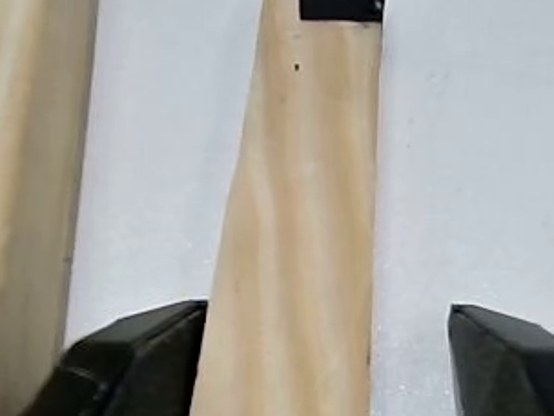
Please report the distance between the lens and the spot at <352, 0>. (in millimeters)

I'd say 117 mm.

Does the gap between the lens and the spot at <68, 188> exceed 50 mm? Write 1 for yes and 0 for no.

1

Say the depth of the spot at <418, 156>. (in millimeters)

Depth: 113 mm.

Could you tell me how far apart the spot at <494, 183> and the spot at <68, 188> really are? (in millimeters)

I get 84 mm.

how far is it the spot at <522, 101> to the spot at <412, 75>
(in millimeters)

Around 24 mm, point to point.

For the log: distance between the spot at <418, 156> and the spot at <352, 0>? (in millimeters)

About 33 mm, straight-line.

